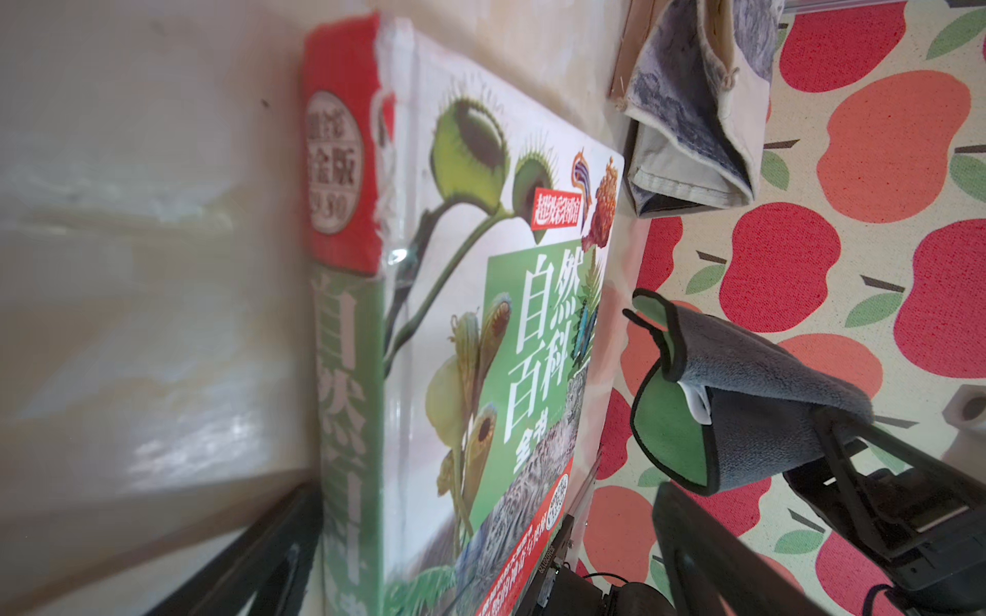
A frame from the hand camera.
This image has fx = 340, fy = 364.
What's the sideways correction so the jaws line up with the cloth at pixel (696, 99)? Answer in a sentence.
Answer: I need to move sideways to line up with the cloth at pixel (696, 99), and the move is 15.9 cm right.
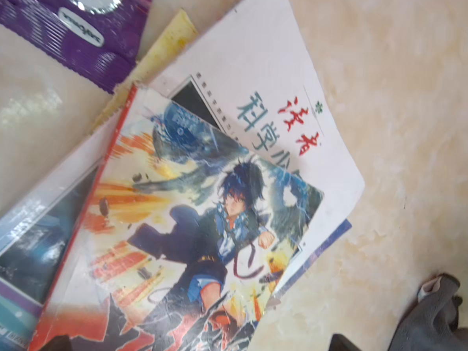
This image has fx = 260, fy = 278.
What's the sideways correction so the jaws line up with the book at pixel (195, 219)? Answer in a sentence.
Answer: I need to move sideways to line up with the book at pixel (195, 219), and the move is 0.3 cm left.
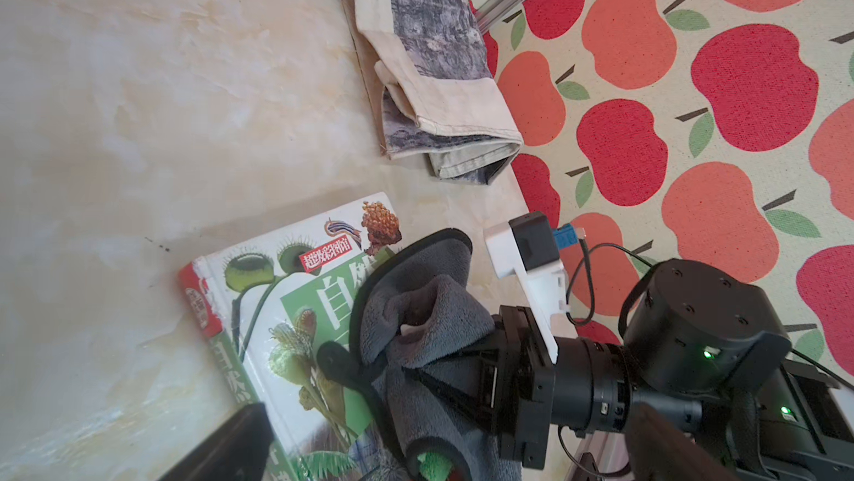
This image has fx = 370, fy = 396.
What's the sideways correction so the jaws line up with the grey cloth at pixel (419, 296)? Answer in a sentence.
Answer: I need to move sideways to line up with the grey cloth at pixel (419, 296), and the move is 2.1 cm left.
